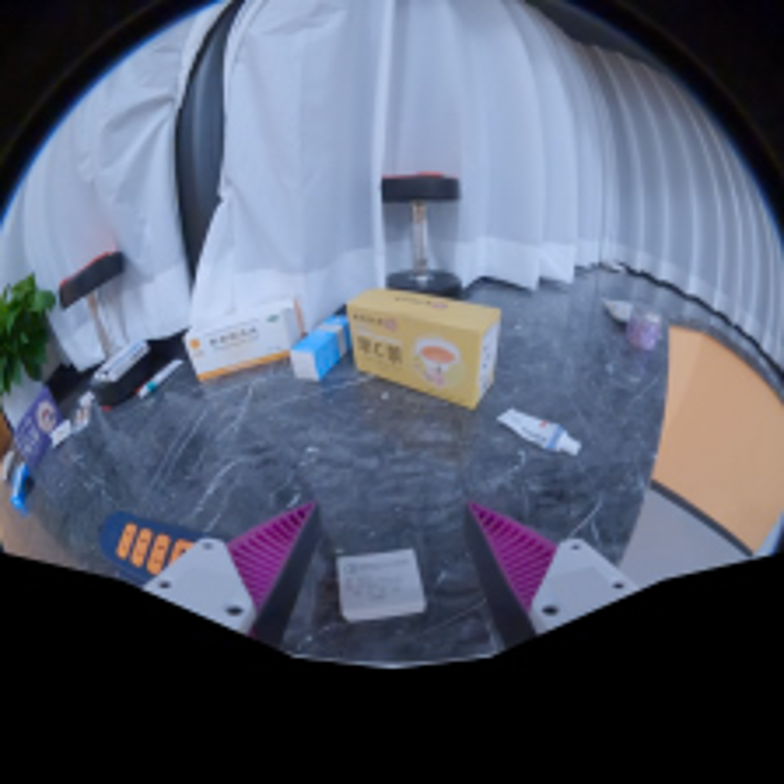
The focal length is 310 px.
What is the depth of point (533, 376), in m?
0.385
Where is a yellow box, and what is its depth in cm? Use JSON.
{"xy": [439, 348], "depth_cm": 31.9}
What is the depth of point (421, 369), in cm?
34.7
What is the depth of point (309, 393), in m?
0.379
